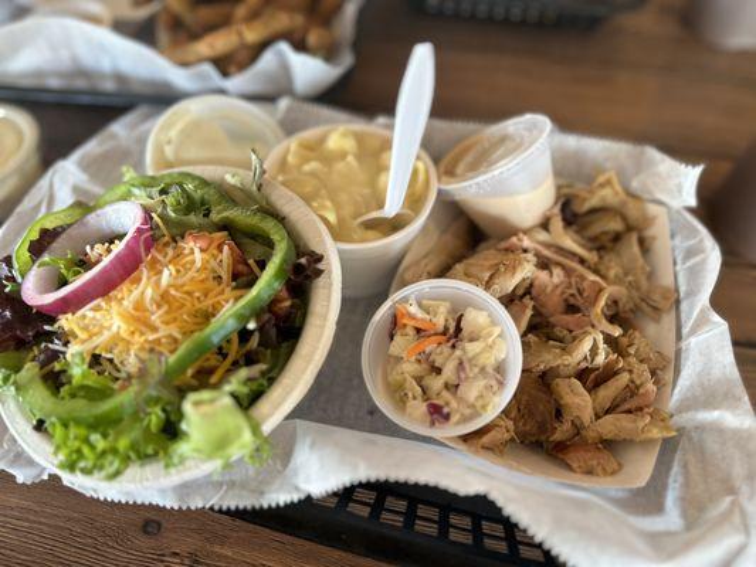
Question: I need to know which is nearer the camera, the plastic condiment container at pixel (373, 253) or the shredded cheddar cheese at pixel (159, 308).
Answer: The shredded cheddar cheese is nearer the lens.

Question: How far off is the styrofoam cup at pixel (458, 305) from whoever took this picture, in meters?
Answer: About 0.428 meters.

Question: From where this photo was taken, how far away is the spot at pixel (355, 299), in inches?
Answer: It's about 19.3 inches away.

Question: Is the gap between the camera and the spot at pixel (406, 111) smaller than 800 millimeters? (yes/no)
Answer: yes

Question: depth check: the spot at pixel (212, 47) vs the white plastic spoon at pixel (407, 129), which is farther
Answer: The spot at pixel (212, 47) is further away.

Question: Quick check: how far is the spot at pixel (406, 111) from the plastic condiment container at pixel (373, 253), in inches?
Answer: It's about 3.2 inches.

